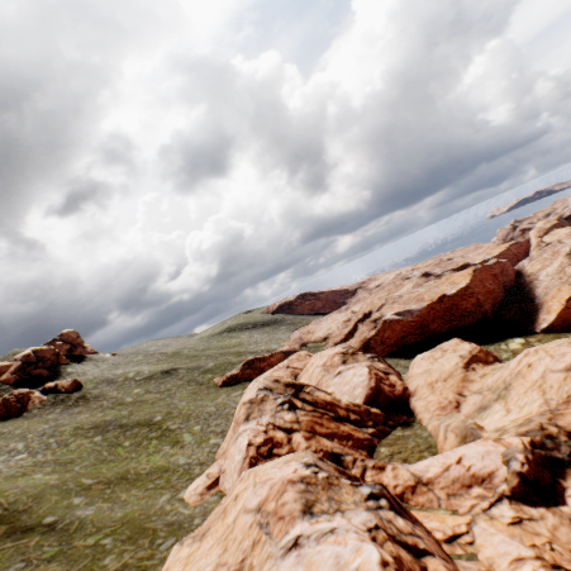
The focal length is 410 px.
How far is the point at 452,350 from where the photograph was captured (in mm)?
53153

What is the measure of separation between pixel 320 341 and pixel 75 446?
1825 inches

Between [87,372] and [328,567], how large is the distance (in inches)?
2604

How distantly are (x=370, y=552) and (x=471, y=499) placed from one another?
15025 millimetres

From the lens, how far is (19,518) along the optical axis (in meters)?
30.7

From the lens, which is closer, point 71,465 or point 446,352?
point 71,465

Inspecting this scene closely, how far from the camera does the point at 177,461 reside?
39.4m

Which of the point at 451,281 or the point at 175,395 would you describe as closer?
the point at 175,395

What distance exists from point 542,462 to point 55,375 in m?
70.1

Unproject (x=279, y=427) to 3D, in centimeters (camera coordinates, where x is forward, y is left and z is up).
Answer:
(3496, 72, -1190)

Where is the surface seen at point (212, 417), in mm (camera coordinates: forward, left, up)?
(50001, 9202, -16063)

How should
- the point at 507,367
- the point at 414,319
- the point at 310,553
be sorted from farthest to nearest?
1. the point at 414,319
2. the point at 507,367
3. the point at 310,553

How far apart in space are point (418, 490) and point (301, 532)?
1354 cm

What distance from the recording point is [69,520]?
30.3 metres

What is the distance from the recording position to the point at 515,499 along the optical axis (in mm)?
27232

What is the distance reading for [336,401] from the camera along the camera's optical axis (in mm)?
40585

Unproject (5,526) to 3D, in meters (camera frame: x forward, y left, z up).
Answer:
(29.87, 21.05, -18.01)

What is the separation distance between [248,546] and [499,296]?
7005 centimetres

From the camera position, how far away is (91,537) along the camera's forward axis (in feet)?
92.7

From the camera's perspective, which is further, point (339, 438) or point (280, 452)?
point (339, 438)

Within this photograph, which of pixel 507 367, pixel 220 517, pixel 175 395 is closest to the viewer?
pixel 220 517

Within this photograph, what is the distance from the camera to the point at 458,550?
2468 cm

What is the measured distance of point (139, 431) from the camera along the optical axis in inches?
1895
